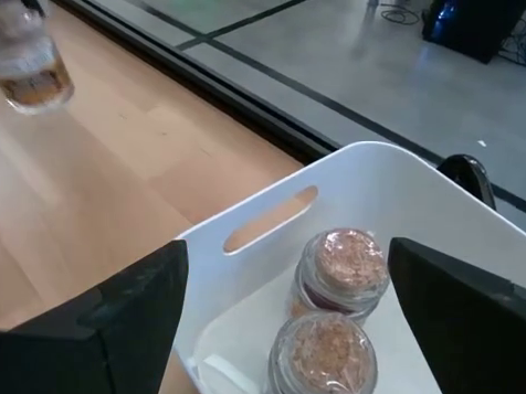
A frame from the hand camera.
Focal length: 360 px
- If the jar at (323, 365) and the bottle at (23, 59) were accidentally swapped, on which side of the bottle at (23, 59) would the jar then be, right or left?
(1) left (2) right
- 1
- If a banner gradually covered the image from the top down, which of the jar or the bottle at (23, 59) would be hidden first?
(1) the jar (2) the bottle
- 2
- If this photo were flipped left to right, would the jar appear to the left or right of the bottle at (23, 59)?
(1) right (2) left
- 2
- If someone denied that the bottle at (23, 59) is farther from the camera than the jar, would they be right or wrong?
(1) wrong (2) right
- 1
